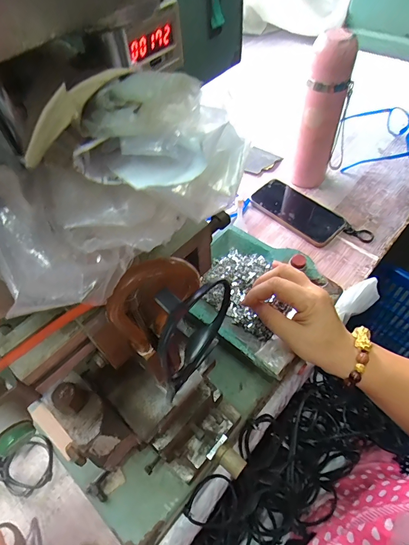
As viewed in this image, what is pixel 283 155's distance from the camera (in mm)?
690

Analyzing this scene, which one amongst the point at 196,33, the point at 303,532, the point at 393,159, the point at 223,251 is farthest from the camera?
the point at 393,159

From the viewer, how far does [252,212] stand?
611 mm

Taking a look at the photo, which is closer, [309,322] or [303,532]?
[309,322]

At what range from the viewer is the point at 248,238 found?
1.600 ft

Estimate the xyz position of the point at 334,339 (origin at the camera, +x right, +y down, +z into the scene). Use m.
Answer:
(0.132, 0.067, 0.341)

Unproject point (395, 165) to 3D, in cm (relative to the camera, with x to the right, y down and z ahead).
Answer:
(37.4, -21.0, 66.2)

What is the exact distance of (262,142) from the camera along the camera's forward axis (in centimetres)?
72.3

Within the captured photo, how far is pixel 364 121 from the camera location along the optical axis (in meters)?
0.714

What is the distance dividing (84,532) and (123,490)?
73 millimetres

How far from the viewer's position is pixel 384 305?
1.053 m

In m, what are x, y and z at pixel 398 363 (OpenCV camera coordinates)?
(0.204, 0.095, 0.355)

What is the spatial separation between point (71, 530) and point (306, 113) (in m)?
0.633

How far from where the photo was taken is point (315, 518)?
0.387m

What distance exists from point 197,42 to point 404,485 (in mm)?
404

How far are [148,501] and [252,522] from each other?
0.500 ft

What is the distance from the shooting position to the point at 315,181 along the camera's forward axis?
65.3cm

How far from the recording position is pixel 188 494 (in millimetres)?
333

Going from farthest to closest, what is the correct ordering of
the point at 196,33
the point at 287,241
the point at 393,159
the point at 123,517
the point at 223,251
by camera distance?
the point at 393,159 > the point at 287,241 > the point at 223,251 > the point at 123,517 > the point at 196,33

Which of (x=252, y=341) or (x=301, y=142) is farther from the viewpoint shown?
(x=301, y=142)

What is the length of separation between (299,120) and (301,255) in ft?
0.869

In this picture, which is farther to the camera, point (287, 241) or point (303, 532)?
point (287, 241)
